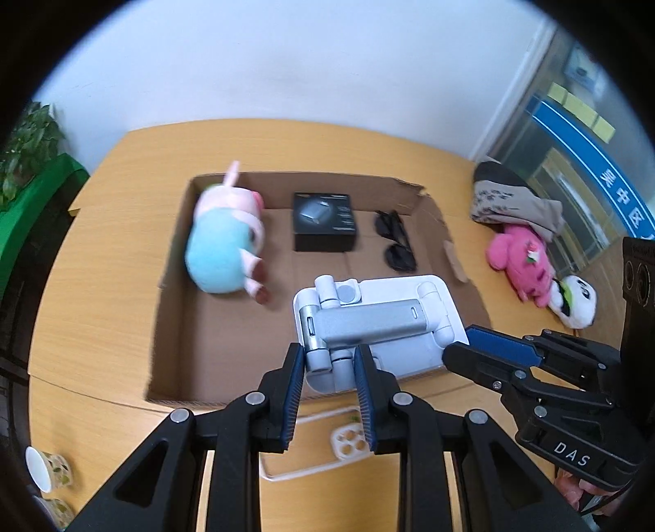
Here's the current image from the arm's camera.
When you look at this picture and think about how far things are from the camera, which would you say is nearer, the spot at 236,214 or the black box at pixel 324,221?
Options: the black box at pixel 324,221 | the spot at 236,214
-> the spot at 236,214
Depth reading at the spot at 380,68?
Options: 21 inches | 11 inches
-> 21 inches
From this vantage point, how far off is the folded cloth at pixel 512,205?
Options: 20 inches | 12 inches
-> 20 inches
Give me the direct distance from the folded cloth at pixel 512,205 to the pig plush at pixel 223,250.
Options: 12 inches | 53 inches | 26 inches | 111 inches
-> 26 inches
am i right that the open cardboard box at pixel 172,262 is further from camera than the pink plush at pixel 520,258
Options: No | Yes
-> No
